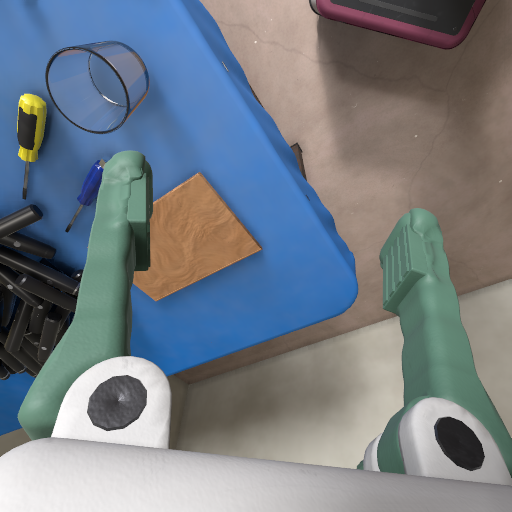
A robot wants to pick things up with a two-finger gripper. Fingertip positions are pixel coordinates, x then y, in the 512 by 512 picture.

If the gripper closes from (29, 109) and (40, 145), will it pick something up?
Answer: No

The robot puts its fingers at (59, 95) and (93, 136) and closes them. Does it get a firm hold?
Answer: No

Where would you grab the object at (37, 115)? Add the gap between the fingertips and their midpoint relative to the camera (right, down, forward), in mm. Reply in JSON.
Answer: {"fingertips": [[16, 118], [54, 137]], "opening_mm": 48, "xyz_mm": [-298, -172, 424]}

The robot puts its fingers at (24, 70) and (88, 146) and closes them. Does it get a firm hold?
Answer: No

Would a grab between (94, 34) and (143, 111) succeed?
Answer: Yes

